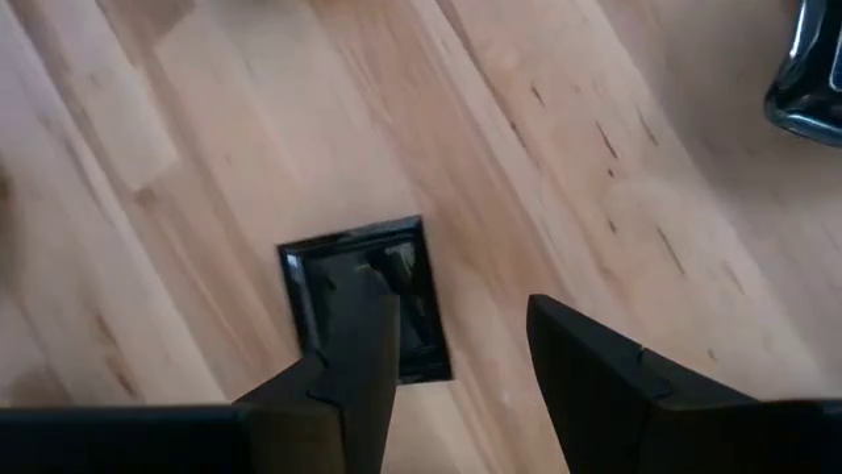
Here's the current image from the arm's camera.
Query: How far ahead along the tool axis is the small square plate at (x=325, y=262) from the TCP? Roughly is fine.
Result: roughly 3 inches
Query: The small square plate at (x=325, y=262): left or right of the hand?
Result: left
